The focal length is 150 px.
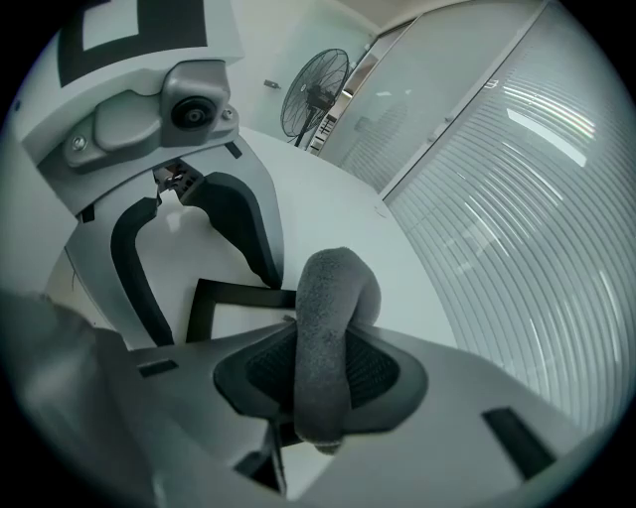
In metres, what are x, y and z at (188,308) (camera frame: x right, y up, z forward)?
(-0.095, -0.041, 0.081)

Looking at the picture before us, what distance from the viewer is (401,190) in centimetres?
47.6

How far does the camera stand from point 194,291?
0.089m

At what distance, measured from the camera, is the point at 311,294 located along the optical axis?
0.093 metres

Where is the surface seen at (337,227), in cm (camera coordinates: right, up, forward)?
(2.4, 3.7, 24.1)

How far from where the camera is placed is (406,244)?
1.173 ft

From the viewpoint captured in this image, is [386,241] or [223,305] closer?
[223,305]

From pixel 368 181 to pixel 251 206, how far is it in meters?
0.675

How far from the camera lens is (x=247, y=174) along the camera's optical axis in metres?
0.079

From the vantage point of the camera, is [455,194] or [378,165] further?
[378,165]

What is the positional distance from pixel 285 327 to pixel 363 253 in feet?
0.585

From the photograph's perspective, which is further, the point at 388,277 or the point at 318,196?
the point at 318,196

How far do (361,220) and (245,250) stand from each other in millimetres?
251

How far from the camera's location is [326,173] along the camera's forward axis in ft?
1.288

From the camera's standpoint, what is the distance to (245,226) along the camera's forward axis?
94 millimetres

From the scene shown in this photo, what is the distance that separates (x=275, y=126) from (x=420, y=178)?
1.920 meters

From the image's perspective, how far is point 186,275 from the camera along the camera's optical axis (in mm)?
92
